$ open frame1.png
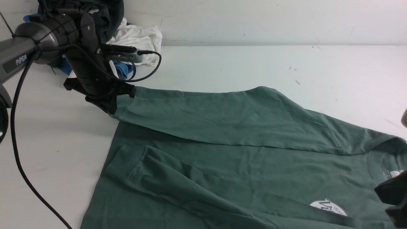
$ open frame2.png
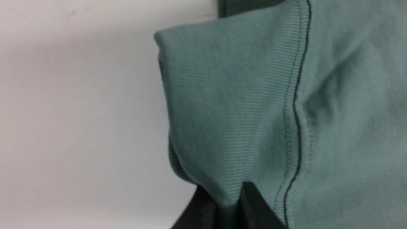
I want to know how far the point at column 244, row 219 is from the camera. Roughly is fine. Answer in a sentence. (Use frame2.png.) The point at column 244, row 219 is at a depth of 9 cm.
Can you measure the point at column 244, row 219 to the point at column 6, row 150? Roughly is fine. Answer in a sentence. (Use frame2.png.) Between the point at column 244, row 219 and the point at column 6, row 150, the distance is 14 cm.
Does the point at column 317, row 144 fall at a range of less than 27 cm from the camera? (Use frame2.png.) yes
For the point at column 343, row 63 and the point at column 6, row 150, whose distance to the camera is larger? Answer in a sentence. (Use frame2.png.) Between the point at column 343, row 63 and the point at column 6, row 150, the greater distance from the camera belongs to the point at column 6, row 150.
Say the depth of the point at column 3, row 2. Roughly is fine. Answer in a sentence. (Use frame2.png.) The range from the camera to the point at column 3, row 2 is 16 cm.
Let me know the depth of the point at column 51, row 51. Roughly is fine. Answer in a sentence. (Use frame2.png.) The distance from the camera to the point at column 51, row 51 comes out to 16 cm.
